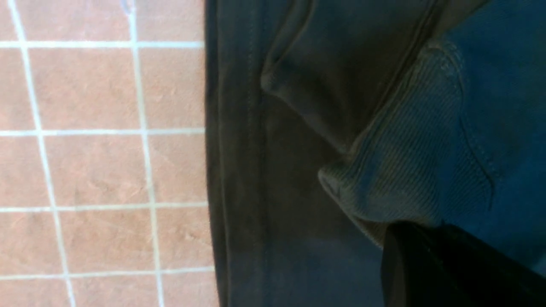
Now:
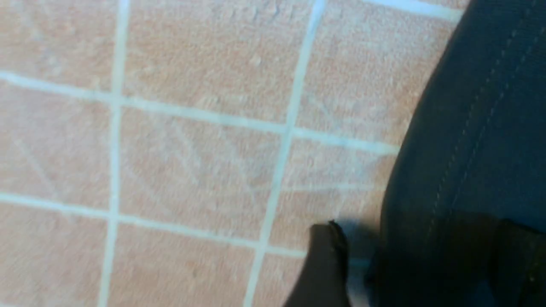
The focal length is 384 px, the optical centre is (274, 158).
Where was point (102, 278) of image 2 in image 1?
out of view
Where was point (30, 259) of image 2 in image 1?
out of view
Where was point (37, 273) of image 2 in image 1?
out of view
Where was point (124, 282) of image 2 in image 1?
out of view
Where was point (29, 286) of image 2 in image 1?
out of view
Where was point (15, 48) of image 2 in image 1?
out of view
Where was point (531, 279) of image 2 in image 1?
on the gripper
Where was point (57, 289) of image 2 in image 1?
out of view
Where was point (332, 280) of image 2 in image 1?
on the gripper
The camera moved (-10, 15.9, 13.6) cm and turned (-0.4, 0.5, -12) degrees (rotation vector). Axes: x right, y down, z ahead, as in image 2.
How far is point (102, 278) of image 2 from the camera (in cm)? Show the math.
In image 1: out of view, so can't triangulate
Depth ~ 12.8 cm
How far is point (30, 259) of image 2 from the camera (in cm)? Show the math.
In image 1: out of view, so can't triangulate
Depth ~ 12.5 cm
